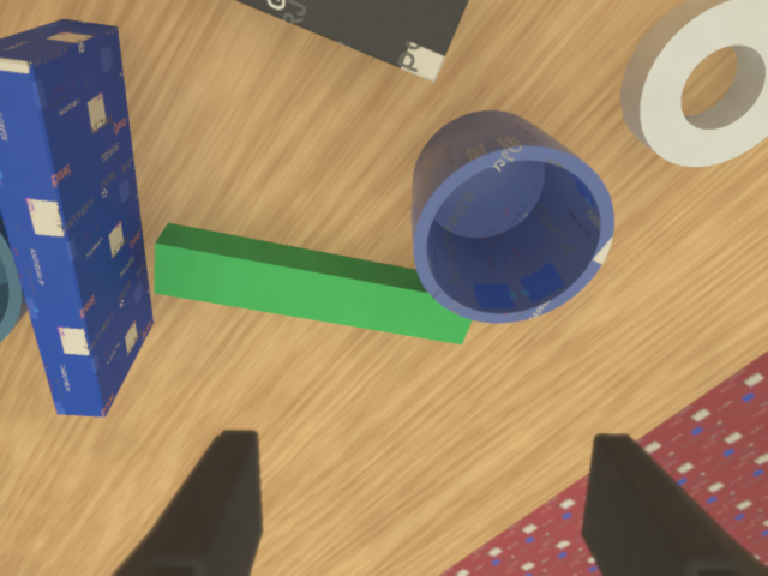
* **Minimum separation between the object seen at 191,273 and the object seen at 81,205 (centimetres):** 0.9 cm
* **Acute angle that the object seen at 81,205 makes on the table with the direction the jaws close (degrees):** 83 deg
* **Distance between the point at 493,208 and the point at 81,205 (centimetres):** 17.0 cm
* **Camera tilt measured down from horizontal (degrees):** 56 deg
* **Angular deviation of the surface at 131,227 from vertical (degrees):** 0 deg
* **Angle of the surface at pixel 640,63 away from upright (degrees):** 0 deg
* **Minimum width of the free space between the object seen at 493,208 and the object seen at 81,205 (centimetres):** 11.8 cm
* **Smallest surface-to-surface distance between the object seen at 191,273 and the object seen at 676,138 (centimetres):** 9.9 cm
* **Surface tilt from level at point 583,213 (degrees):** 87 deg
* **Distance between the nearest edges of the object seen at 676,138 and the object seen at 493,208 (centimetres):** 3.1 cm
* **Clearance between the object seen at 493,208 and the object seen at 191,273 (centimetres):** 1.8 cm
